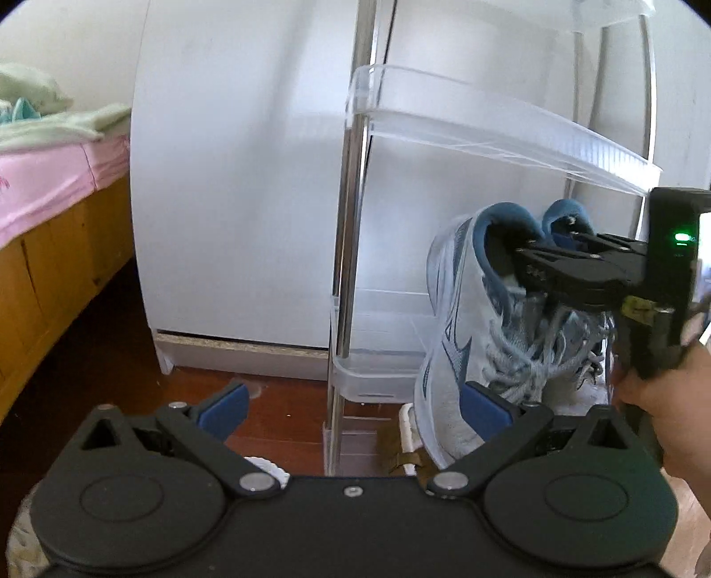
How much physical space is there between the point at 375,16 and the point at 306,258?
345 millimetres

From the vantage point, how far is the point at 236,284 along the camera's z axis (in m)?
0.49

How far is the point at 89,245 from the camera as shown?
0.48m

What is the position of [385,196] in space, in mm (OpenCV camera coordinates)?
(40, -145, 439)

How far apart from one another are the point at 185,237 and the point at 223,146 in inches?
5.86

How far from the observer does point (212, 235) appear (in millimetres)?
450

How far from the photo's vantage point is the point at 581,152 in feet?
0.66

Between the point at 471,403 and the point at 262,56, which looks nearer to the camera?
the point at 471,403

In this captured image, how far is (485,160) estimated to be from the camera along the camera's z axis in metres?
0.42

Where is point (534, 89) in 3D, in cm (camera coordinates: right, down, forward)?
(25.8, -30.8, 35.7)

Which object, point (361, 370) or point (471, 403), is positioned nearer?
point (471, 403)

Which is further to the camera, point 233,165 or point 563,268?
point 233,165

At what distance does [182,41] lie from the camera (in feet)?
0.96

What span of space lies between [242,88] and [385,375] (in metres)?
0.38

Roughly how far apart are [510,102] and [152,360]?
0.75 metres

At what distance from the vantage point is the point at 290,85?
35.0 cm

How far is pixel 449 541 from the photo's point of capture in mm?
43
